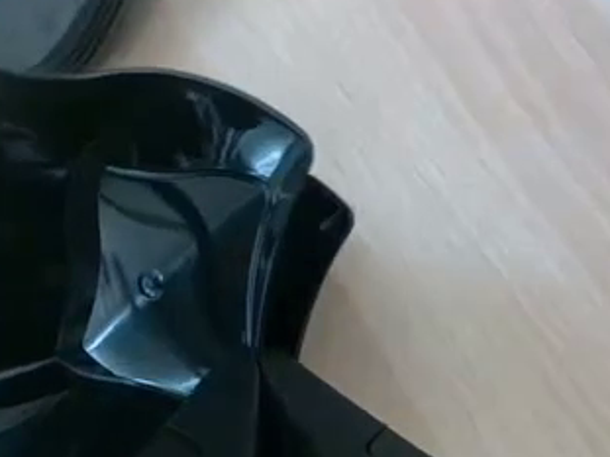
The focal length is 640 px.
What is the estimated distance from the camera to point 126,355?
122 millimetres

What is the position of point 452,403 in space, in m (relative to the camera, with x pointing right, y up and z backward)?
(0.035, -0.042, -0.160)

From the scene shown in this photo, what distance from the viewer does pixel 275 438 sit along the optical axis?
0.085 m

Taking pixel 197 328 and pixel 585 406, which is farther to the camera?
pixel 585 406

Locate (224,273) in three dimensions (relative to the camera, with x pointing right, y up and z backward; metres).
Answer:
(-0.016, -0.009, -0.121)

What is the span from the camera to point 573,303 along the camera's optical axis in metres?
0.157

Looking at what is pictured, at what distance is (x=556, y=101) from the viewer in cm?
16.2

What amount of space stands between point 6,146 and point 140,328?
4.7cm

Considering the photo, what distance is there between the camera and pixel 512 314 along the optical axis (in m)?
0.160

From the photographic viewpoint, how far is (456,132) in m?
0.167

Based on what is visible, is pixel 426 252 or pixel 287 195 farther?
pixel 426 252

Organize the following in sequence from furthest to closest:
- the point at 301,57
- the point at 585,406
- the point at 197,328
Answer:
the point at 301,57 → the point at 585,406 → the point at 197,328

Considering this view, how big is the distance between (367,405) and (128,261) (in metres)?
0.075

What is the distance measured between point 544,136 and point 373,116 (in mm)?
40

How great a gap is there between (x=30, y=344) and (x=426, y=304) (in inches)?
3.72

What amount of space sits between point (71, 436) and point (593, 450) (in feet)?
0.376

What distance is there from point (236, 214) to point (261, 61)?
0.238 feet

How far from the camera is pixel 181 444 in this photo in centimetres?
6.9

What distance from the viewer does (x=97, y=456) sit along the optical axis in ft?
0.384

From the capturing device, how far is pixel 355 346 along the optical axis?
167mm

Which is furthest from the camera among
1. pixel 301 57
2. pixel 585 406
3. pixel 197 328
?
pixel 301 57

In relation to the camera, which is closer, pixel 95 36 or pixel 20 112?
pixel 20 112

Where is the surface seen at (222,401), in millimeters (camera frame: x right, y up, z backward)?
(-11, -23, -82)
